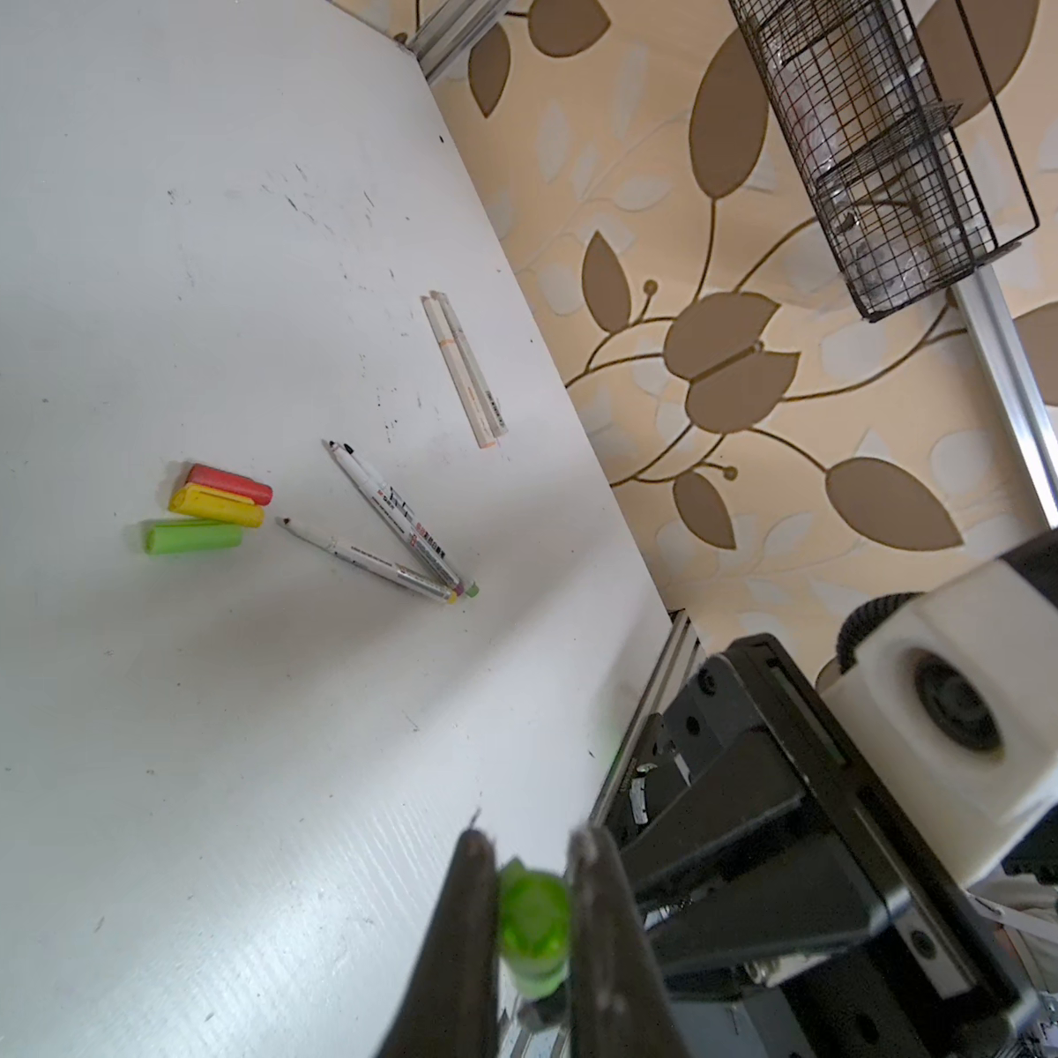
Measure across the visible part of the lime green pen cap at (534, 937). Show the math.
True size ≈ 1.8 cm
Endpoints: (534, 868), (534, 1004)
Size in the image = 1004 - 868 = 136 px
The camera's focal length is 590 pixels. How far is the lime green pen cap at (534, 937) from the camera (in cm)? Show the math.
Depth = focal length · true size / size in the image = 590 · 1.8 / 136 = 7.8 cm
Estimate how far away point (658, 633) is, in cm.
69.8
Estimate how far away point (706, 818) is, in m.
0.143
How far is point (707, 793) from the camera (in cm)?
14.7
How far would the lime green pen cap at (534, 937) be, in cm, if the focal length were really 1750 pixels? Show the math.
Depth = focal length · true size / size in the image = 1750 · 1.8 / 136 = 23.2 cm
